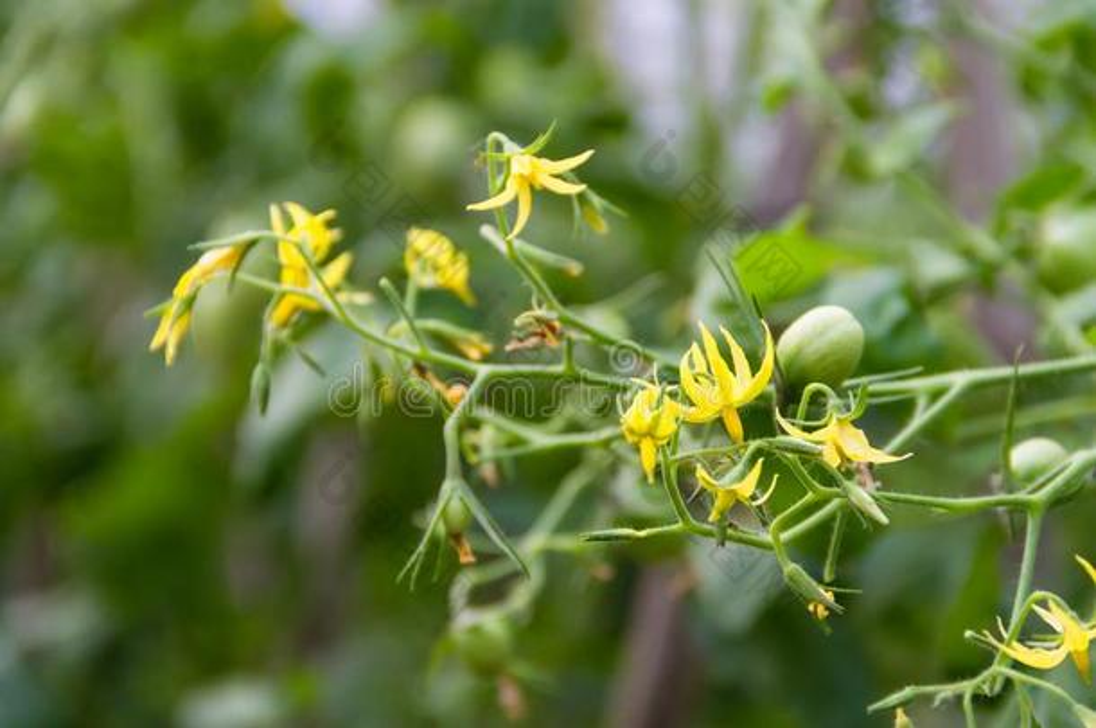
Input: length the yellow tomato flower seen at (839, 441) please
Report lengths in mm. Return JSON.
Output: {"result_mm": 20}
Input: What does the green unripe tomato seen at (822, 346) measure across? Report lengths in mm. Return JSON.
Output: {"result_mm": 12}
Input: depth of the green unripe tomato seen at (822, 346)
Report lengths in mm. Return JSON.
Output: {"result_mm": 359}
